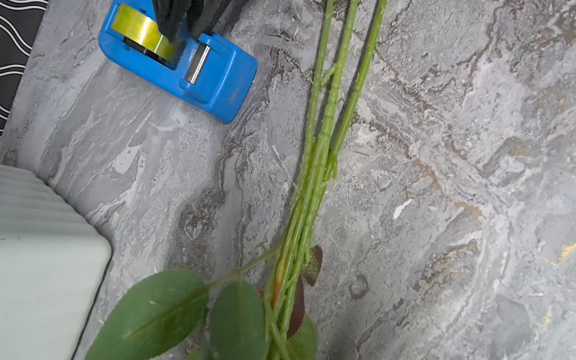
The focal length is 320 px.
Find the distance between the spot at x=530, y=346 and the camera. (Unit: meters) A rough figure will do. 0.15 m
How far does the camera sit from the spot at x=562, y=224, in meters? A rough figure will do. 0.14 m
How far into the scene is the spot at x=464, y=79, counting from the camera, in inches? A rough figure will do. 7 in
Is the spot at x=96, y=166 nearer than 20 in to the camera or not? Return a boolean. true
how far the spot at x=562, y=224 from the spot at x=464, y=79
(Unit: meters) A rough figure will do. 0.09 m
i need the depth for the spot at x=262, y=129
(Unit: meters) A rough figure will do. 0.23 m
